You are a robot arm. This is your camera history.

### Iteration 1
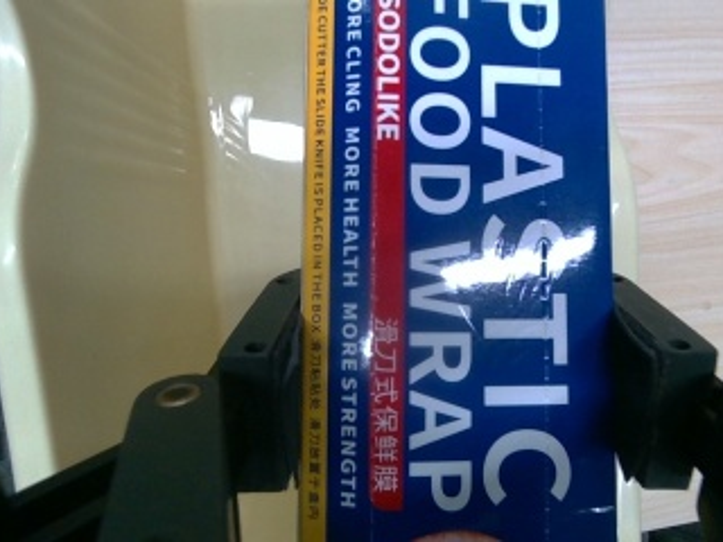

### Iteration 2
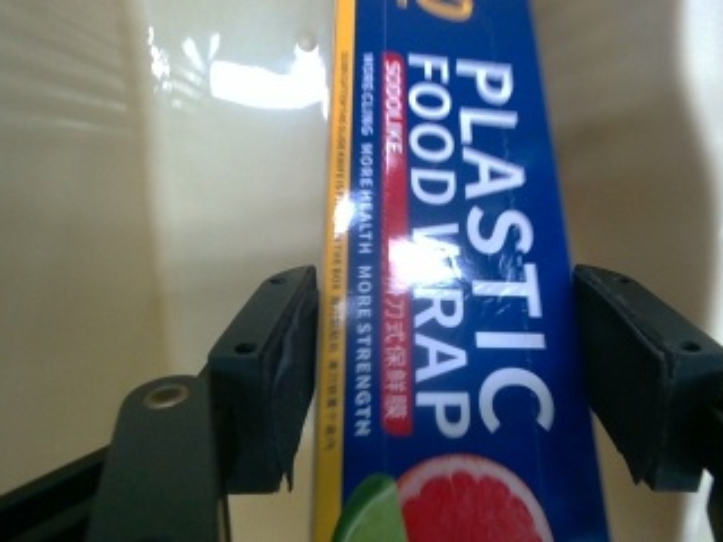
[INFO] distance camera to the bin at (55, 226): 0.146 m
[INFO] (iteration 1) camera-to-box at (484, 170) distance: 0.084 m
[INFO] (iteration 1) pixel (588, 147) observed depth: 0.085 m
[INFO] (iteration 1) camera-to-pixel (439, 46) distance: 0.086 m
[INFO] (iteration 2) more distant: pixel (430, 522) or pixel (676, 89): Pixel (676, 89)
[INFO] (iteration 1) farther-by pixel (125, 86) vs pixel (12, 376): 0.058 m
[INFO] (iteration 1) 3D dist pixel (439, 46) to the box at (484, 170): 0.024 m
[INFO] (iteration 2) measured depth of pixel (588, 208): 0.244 m
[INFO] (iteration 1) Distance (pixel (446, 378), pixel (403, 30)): 0.061 m
